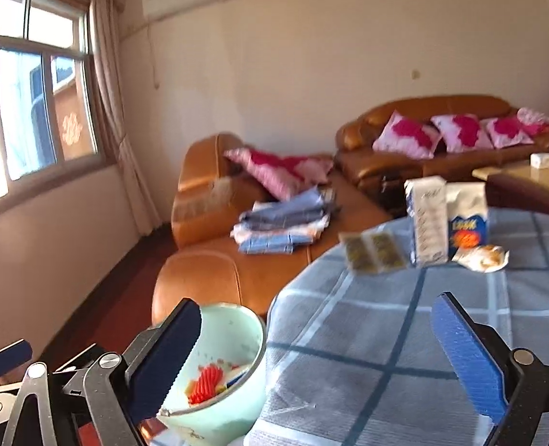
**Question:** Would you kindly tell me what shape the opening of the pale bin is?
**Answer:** Round

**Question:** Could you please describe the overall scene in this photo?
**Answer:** This is an indoor room with plain light walls, a window with a curtain on the left, and brown sofas with patterned cushions. In the foreground there is a surface covered with a blue-grey checked cloth holding a few packages, next to a pale round bin. Parts of a gripper are visible at the lower left and right edges.

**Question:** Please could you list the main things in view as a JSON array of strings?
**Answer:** ["window", "curtain", "brown sofas", "patterned cushions", "folded cloths", "pale bin", "checked cloth", "packages", "gripper fingers"]

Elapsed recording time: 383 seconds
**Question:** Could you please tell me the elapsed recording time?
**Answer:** 383 seconds

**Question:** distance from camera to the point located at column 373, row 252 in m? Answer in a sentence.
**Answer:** The distance from the camera to the point located at column 373, row 252 is 0.48m.

